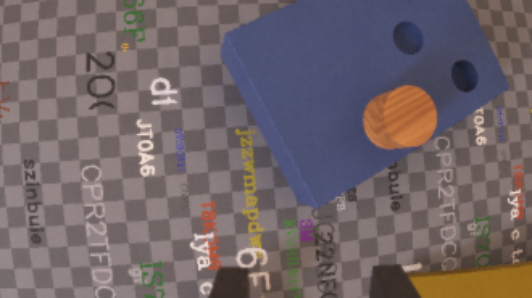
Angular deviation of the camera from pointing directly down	10 deg
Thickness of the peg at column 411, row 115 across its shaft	1 in
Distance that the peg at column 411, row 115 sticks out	1 in
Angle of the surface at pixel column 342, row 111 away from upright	90 deg
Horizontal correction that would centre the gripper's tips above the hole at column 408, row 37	5 in
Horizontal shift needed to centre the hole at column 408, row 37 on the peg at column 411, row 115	2 in
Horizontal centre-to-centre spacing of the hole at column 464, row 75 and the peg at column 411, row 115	2 in
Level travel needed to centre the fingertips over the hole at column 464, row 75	5 in
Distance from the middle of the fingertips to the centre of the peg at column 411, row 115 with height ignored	3 in
